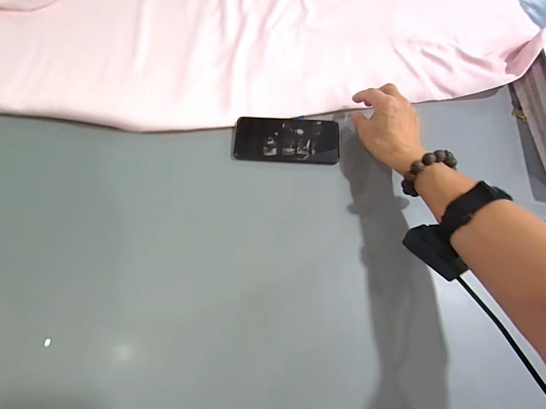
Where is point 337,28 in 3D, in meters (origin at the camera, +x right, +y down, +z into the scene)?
(0.132, -0.360, 0.578)

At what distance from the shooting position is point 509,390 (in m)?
0.311

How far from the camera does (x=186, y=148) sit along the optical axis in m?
0.425

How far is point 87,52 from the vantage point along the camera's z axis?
1.807 feet

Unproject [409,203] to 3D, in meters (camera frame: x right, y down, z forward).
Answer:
(0.203, -0.002, 0.421)

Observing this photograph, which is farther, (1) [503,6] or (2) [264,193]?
(1) [503,6]

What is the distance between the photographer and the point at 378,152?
0.393m

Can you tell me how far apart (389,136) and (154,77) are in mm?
418

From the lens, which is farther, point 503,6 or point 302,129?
point 503,6

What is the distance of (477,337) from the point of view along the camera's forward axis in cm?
34.0

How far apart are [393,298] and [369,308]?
3.4 centimetres

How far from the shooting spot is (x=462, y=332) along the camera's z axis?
350 millimetres

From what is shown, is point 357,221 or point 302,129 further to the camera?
point 302,129

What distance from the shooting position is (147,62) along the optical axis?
534mm

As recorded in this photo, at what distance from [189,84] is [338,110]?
0.882 feet

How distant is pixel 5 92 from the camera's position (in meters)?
0.490

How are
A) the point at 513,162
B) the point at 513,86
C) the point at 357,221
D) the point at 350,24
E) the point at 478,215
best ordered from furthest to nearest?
the point at 350,24 → the point at 513,86 → the point at 513,162 → the point at 357,221 → the point at 478,215

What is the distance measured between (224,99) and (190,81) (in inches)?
2.98

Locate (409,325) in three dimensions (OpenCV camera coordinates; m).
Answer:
(0.168, 0.149, 0.348)

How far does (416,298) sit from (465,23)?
0.616 meters

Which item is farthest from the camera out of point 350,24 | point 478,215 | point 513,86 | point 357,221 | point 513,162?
point 350,24

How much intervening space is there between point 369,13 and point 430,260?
550 mm

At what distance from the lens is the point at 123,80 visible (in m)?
0.509
